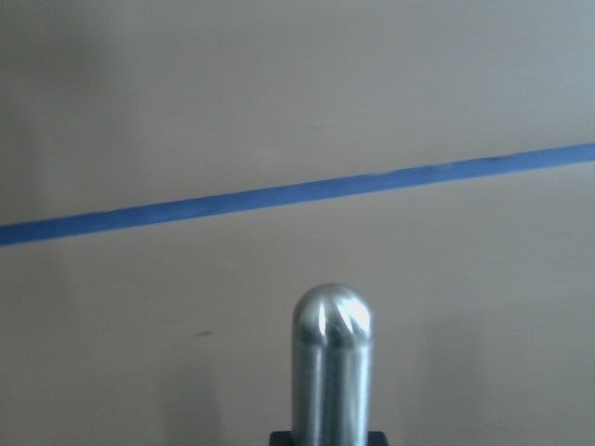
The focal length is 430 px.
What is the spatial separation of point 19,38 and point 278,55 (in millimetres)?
115

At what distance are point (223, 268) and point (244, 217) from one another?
0.095 ft

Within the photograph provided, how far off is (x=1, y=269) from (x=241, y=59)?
15.5 centimetres

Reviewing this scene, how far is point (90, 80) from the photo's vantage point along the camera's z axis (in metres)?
0.197

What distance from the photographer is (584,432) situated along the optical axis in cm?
26.4

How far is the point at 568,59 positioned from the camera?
0.710 feet

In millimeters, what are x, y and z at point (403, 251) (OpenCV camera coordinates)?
(56, 14, 229)

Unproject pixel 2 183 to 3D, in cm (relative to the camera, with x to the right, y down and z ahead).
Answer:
(-13.9, -2.0, 20.3)

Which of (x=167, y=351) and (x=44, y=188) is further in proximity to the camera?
(x=167, y=351)

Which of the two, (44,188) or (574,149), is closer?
(44,188)

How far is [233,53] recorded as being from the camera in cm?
20.1

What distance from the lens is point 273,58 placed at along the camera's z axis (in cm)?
20.3

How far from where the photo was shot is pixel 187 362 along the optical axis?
0.229 meters

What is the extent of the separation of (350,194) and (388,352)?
9.2cm

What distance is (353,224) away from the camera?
224 millimetres

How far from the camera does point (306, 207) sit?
0.720 ft

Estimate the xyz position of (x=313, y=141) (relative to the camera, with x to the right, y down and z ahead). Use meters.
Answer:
(0.008, -0.041, 0.213)

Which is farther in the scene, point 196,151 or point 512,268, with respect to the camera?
point 512,268

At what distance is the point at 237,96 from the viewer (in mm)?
205

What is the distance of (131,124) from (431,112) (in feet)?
0.478

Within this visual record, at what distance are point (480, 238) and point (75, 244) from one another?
20.8 cm
